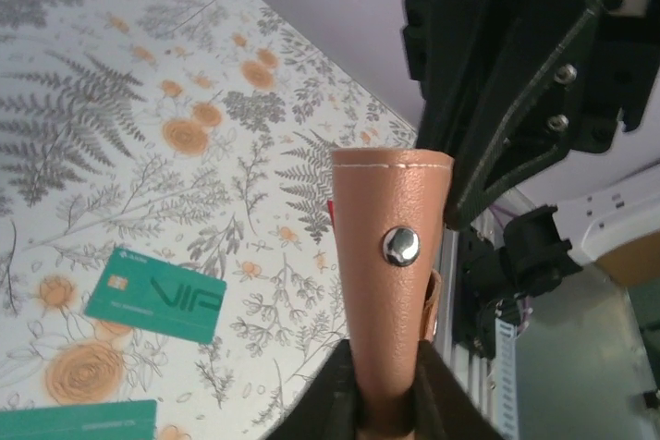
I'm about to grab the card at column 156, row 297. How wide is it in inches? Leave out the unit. 2.0
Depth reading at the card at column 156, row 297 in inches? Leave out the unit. 11.5
